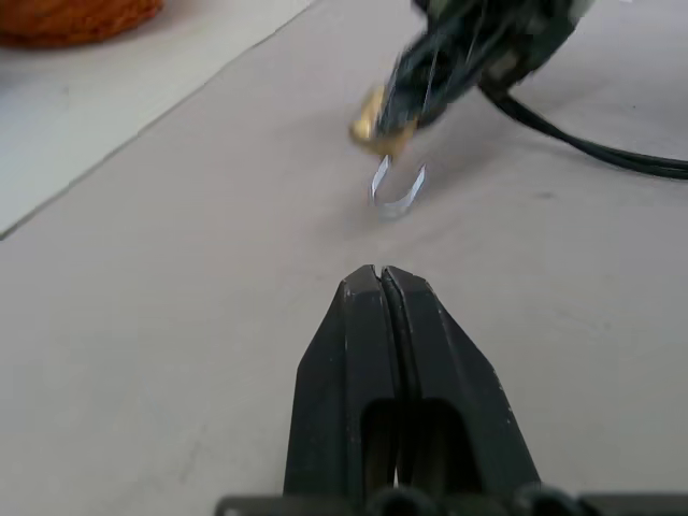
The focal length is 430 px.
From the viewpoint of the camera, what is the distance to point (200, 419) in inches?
6.08

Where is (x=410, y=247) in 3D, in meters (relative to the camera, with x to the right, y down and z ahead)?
(0.032, -0.006, 0.208)

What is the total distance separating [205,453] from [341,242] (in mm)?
111

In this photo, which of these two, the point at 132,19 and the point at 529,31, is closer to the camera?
the point at 529,31

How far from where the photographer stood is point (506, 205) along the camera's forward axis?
0.226 m

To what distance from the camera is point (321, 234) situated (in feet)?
0.708

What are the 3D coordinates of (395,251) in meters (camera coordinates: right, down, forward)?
(0.025, -0.004, 0.207)

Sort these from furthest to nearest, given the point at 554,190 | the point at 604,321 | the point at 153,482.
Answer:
the point at 554,190 > the point at 604,321 > the point at 153,482

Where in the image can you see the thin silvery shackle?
(396, 188)

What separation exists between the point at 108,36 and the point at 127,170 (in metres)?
0.242

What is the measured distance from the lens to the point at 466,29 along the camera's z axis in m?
0.162

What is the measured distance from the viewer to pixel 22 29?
379 mm

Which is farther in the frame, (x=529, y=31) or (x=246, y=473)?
(x=529, y=31)

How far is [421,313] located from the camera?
2.79 inches

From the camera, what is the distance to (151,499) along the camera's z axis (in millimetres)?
137

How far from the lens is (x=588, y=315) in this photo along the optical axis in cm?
17.7

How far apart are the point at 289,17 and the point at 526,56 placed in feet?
1.052

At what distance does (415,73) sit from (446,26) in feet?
0.066
